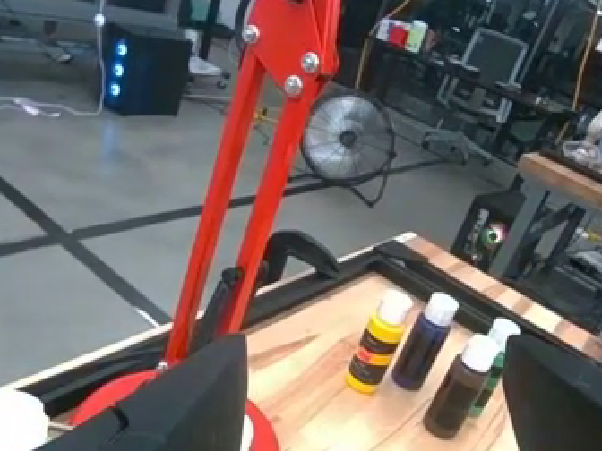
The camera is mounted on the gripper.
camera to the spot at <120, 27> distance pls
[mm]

Close to 3465 millimetres.

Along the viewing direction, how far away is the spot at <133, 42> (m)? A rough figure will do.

I'd say 3.47 metres.

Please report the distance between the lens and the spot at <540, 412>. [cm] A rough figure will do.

It's about 9 centimetres away.

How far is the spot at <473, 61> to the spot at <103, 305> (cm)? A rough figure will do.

Just about 378 centimetres.

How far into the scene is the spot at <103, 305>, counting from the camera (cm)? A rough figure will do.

Estimated at 195 centimetres.

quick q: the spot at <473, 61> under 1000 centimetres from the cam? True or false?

true

